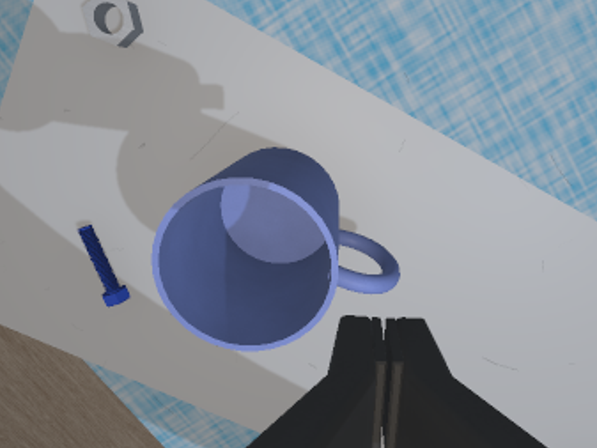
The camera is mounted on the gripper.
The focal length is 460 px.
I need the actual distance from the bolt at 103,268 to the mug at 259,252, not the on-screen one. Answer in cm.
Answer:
Just about 10 cm.
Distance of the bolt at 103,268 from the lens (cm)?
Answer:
33 cm, roughly.
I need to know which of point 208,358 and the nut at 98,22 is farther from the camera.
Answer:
The more distant is point 208,358.
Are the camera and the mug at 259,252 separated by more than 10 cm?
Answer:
yes
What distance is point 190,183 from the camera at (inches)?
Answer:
12 in, roughly.
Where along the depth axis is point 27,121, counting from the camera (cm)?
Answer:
32 cm, roughly.
